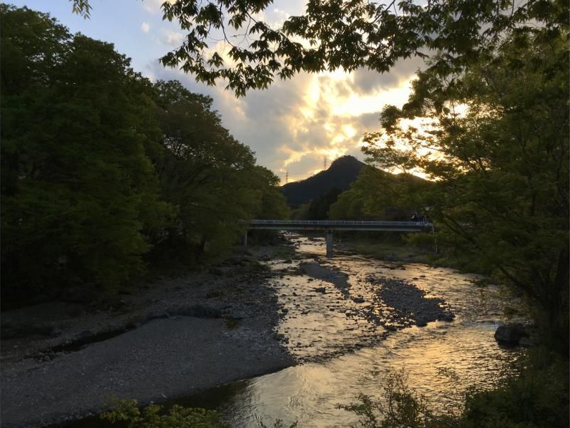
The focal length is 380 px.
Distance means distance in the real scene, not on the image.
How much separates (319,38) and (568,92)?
6.31 m

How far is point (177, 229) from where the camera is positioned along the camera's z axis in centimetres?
3433

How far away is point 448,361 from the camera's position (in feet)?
45.5

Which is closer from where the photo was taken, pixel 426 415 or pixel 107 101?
pixel 426 415

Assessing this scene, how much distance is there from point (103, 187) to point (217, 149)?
1455cm

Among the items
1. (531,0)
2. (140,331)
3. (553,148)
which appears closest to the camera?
(531,0)

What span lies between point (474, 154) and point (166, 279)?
80.6ft

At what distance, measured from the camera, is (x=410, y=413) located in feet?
23.0

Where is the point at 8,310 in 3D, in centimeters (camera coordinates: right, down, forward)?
(-1308, 456, 1799)

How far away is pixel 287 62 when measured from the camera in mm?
6813

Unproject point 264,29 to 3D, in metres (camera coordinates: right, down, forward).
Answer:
(-0.34, -3.12, 6.44)

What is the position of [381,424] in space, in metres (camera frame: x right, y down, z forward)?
(1.93, 4.19, 7.58)

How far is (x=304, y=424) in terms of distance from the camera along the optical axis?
9.77 meters

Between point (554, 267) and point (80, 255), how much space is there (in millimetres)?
20882

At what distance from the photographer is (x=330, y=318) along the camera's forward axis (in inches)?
765

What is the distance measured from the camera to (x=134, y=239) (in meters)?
18.9

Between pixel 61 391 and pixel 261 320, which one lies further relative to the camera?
pixel 261 320

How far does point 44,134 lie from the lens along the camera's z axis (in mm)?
14951

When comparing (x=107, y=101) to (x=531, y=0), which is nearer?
(x=531, y=0)

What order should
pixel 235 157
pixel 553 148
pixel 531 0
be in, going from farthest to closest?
pixel 235 157 → pixel 553 148 → pixel 531 0

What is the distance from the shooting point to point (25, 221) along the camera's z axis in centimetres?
1525

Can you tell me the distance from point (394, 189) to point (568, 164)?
5741 millimetres

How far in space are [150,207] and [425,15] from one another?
17516 mm
